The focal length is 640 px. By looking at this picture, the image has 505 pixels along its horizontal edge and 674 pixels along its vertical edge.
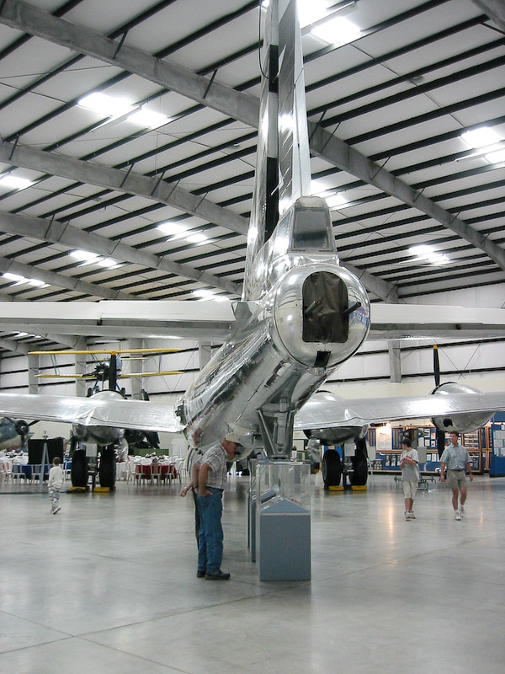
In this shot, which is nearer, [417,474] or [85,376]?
[417,474]

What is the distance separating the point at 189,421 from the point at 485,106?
37.9ft

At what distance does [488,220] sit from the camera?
23.5 meters

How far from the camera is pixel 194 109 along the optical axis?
16609 mm

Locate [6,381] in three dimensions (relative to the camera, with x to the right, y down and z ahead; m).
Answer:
(-19.36, 3.48, 50.12)

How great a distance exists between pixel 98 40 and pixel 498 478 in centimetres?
2126

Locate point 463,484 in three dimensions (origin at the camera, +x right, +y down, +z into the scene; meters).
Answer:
(3.67, 2.56, 11.10)

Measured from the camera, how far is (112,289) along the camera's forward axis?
34188 mm

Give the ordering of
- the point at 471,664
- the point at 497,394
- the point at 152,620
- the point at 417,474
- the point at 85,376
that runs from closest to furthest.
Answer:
the point at 471,664 → the point at 152,620 → the point at 417,474 → the point at 497,394 → the point at 85,376

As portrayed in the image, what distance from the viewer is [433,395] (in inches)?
588

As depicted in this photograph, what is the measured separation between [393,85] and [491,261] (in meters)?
15.1

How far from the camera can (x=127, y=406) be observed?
49.9ft

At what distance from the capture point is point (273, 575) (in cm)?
616

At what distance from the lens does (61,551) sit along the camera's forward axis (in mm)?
7910

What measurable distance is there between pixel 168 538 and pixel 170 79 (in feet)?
33.5

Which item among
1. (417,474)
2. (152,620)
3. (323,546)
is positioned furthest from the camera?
(417,474)

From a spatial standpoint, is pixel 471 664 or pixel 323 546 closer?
pixel 471 664

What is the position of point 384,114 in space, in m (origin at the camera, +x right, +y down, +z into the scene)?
(3.50, -5.92, 16.94)

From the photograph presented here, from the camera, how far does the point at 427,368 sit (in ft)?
103

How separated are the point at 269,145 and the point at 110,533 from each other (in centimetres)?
606

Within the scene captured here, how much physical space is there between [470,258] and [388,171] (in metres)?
9.37

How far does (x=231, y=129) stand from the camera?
58.1 ft

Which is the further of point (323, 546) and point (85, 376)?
point (85, 376)
